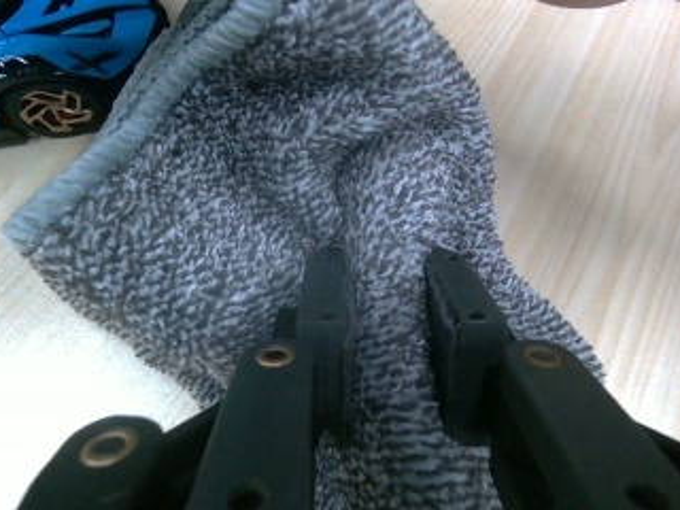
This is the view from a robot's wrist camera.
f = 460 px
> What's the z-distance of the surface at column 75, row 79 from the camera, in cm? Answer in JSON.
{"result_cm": 11.3}
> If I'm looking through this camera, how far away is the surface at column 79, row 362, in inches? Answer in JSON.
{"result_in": 4.3}
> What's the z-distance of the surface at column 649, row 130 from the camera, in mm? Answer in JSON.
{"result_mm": 177}
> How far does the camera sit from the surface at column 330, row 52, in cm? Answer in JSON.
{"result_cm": 8.1}
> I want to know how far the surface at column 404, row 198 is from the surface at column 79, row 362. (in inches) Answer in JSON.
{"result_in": 3.4}
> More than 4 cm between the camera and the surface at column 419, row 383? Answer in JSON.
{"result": true}
